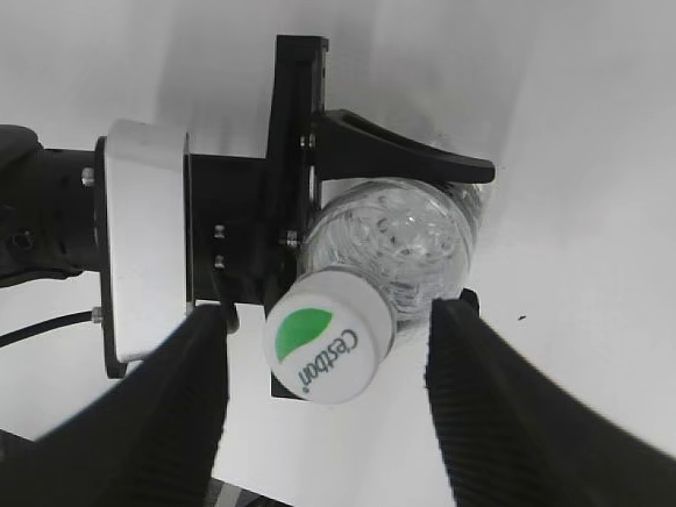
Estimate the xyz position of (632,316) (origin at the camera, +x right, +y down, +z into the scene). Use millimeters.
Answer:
(145, 31, 287)

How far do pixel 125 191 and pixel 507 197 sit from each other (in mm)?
195

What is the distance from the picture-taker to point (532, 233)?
291mm

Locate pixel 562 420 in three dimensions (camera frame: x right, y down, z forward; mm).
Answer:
(30, 22, 77)

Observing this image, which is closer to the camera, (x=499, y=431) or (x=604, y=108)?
(x=499, y=431)

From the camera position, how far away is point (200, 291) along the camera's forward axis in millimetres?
235

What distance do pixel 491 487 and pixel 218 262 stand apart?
154 millimetres

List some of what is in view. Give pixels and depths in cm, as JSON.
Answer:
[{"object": "cap", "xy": [328, 335], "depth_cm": 14.1}]

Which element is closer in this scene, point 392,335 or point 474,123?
point 392,335

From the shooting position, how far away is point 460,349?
9.7 cm

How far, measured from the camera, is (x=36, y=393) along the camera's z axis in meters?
0.427

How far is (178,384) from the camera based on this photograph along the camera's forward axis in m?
0.088

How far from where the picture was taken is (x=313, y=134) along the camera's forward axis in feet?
0.728

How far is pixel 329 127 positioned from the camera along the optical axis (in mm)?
218

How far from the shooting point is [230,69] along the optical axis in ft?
1.044

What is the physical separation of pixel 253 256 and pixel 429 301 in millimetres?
68

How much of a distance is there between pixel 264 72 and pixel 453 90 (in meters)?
0.104

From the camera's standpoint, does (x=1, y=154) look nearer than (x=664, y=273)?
Yes
